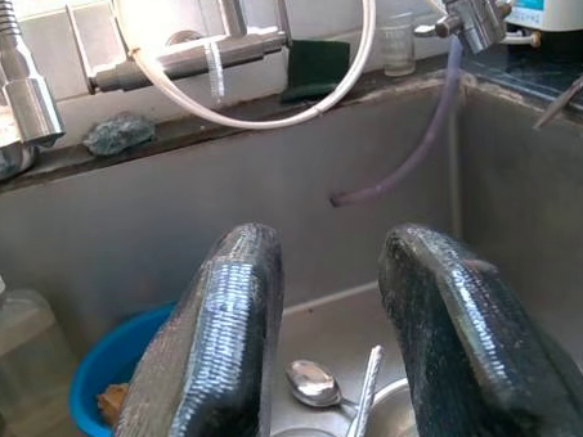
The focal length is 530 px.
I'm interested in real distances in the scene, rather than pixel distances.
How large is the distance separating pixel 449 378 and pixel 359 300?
520 mm

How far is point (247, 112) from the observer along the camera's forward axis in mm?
505

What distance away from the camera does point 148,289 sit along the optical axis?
536 mm

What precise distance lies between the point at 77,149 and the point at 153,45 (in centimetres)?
12.4

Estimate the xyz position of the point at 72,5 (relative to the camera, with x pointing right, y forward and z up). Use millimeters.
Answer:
(-199, 461, 194)

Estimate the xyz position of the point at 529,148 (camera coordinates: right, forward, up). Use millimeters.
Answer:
(195, 416, 58)

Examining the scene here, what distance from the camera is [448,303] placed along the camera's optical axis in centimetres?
6.9

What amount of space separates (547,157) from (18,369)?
0.488 m

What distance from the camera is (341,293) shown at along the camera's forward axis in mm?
587

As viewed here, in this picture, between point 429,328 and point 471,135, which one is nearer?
point 429,328

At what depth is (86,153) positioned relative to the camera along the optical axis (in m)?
0.478

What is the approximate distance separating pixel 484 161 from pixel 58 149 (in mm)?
413

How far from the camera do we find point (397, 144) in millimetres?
528

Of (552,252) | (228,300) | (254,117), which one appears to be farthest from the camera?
(254,117)

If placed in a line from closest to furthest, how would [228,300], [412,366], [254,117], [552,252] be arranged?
[228,300]
[412,366]
[552,252]
[254,117]

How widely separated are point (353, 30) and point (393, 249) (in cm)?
47.4

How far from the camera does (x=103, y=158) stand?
470 millimetres

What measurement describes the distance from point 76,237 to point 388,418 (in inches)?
12.95

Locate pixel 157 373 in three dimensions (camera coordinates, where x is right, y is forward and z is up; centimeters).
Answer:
(-1.6, 6.1, -1.8)

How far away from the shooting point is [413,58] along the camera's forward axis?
1.737 feet

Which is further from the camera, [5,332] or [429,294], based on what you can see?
[5,332]

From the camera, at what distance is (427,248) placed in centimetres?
8.2

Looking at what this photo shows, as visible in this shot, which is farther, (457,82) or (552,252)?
(457,82)
